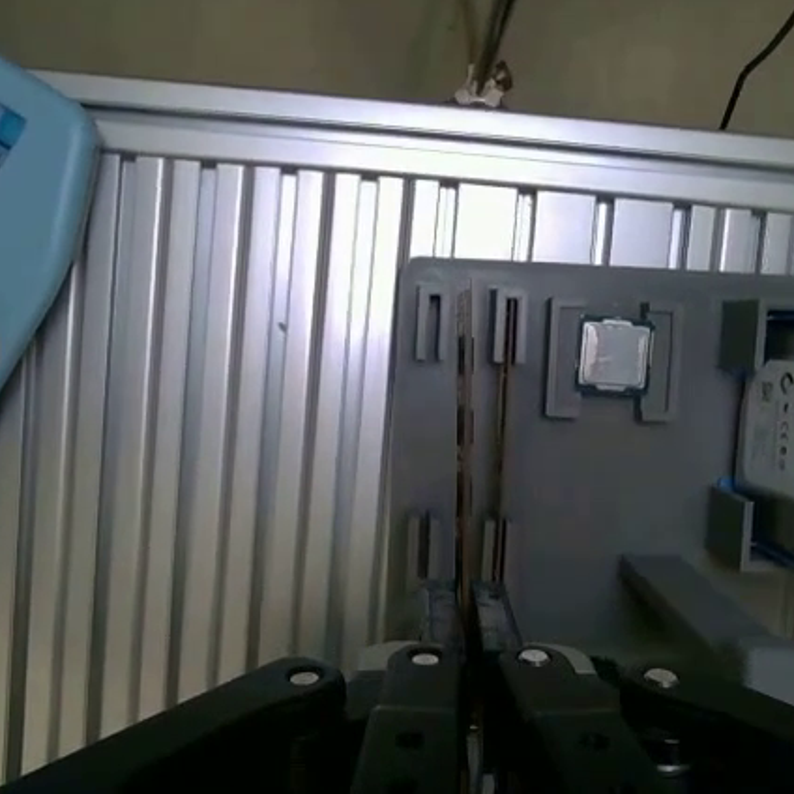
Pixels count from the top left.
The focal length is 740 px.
Q1. Jaw opening for the small square silver processor chip at pixel (617, 347)? Tell me briefly.
A1. Close to 33 mm.

Q2. depth of the small square silver processor chip at pixel (617, 347)
Tell me briefly.
A2. It's roughly 353 mm from the lens.

